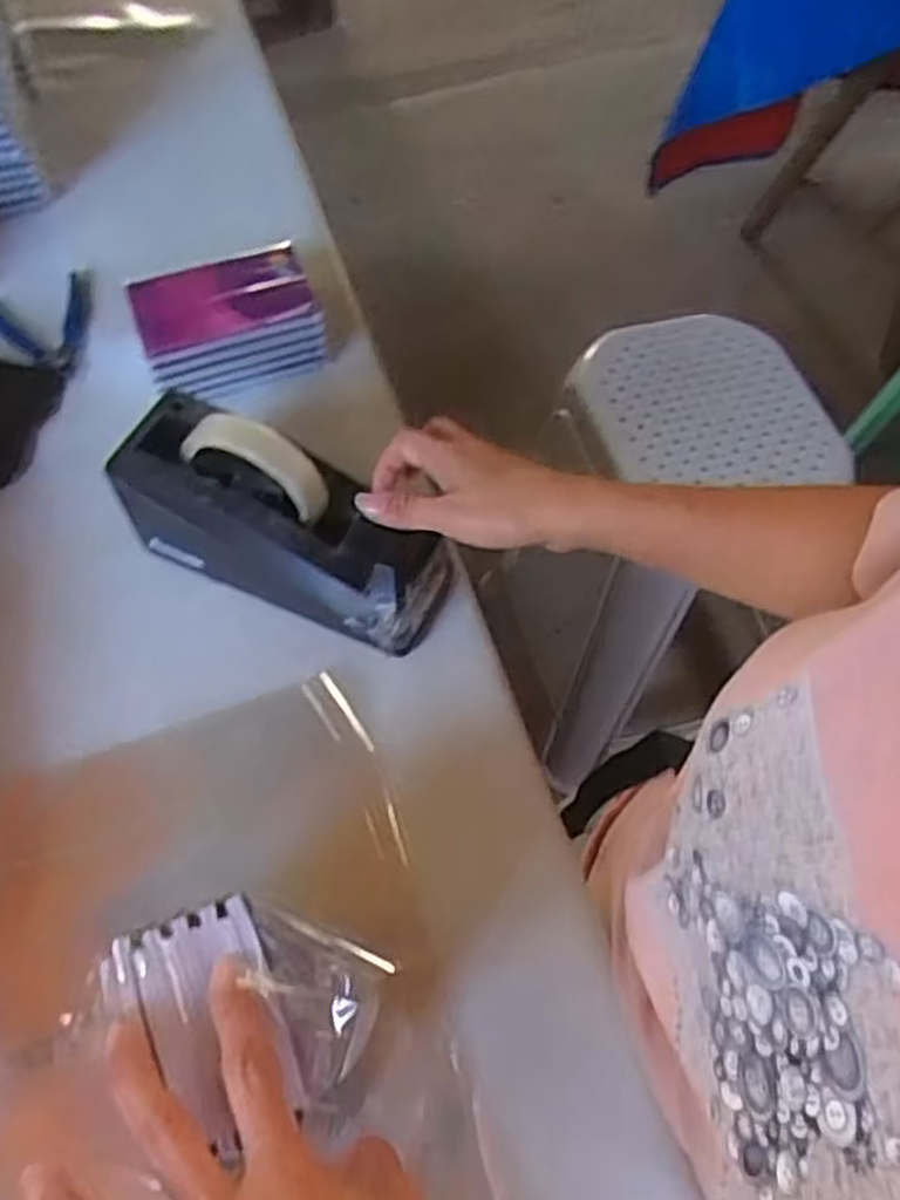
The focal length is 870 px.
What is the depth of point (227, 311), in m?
0.637
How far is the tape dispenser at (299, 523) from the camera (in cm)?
52.9
